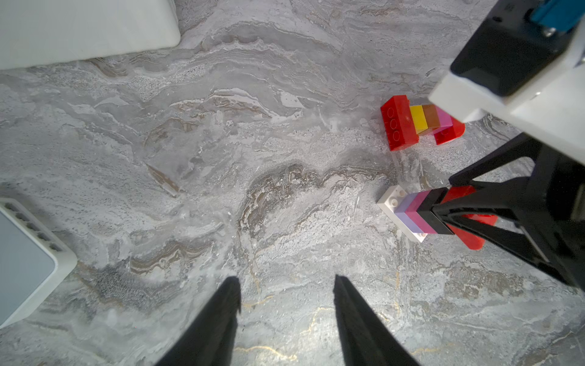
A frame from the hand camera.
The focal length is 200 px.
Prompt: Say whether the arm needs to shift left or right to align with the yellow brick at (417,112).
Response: right

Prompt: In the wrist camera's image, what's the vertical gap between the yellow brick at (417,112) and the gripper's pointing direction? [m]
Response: The yellow brick at (417,112) is 0.033 metres up.

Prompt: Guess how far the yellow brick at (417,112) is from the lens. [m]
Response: Depth: 0.271 metres.

